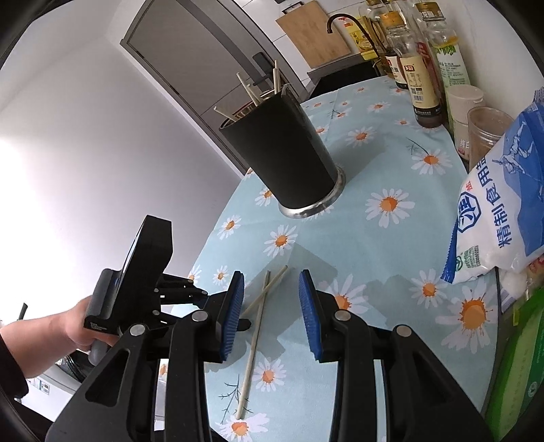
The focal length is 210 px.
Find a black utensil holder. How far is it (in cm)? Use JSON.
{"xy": [276, 137], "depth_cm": 22.2}
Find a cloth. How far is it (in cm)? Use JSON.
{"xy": [374, 251], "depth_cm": 19.9}
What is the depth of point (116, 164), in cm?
109.5
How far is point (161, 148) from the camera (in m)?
1.353
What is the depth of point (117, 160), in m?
1.096
